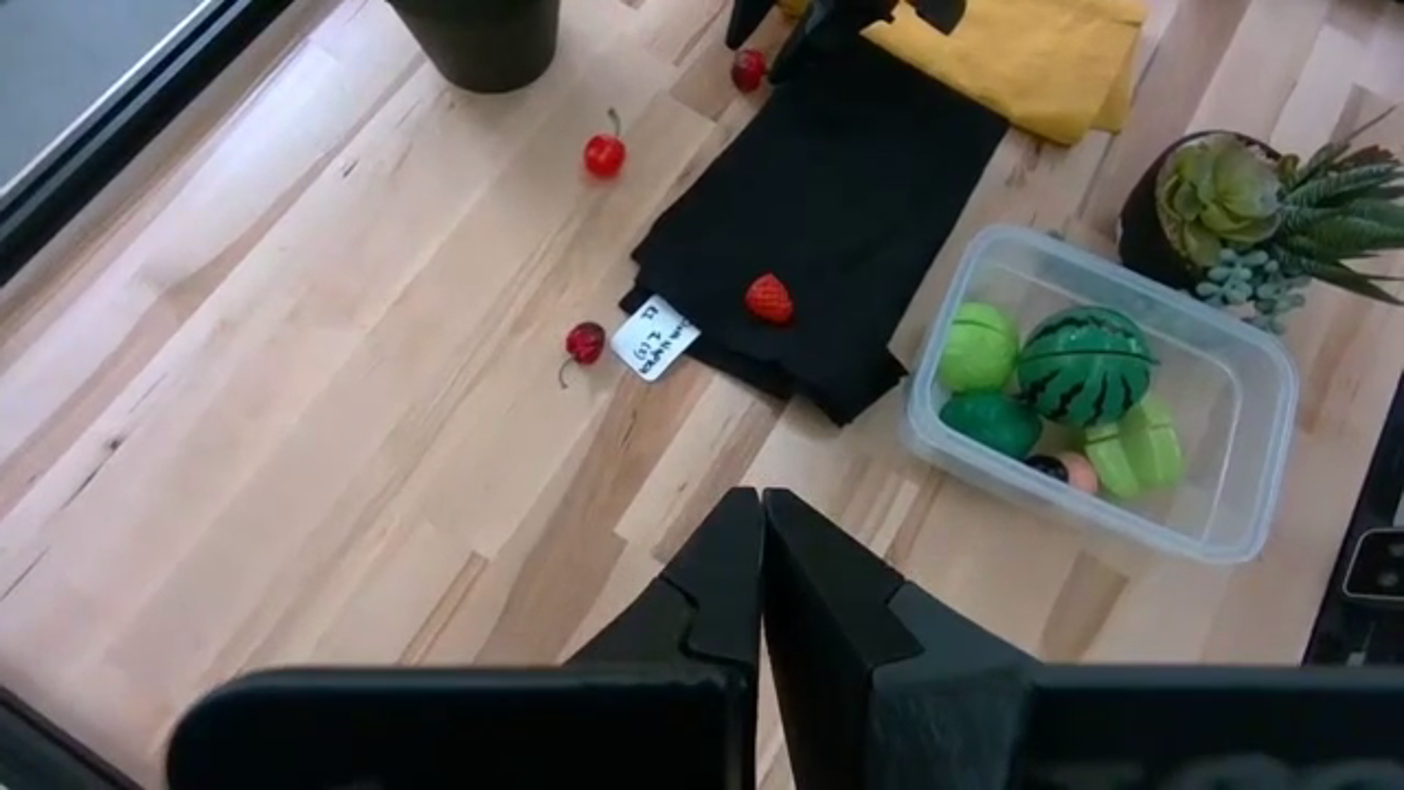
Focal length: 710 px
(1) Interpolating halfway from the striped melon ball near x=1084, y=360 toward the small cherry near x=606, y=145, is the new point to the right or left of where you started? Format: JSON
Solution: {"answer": "left"}
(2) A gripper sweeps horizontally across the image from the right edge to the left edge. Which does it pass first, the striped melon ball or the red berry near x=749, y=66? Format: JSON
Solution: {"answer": "the striped melon ball"}
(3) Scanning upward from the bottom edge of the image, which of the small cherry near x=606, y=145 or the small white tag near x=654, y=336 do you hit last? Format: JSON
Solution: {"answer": "the small cherry"}
